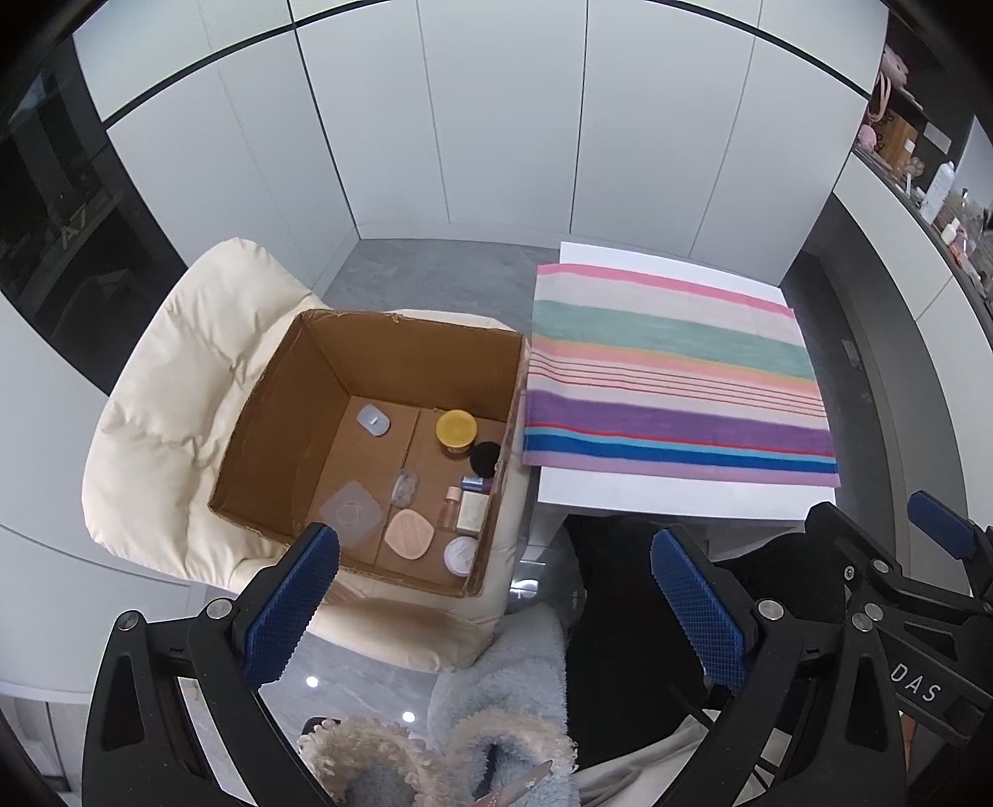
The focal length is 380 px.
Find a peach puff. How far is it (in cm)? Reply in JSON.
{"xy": [410, 532], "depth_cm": 50.2}
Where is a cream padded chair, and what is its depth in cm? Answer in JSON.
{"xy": [168, 404], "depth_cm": 38.4}
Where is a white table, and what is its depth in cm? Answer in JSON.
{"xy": [652, 500], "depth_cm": 49.0}
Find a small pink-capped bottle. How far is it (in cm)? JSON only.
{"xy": [449, 506], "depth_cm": 52.9}
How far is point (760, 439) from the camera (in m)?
0.52
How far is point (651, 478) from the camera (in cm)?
50.4
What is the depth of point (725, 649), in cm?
6.2
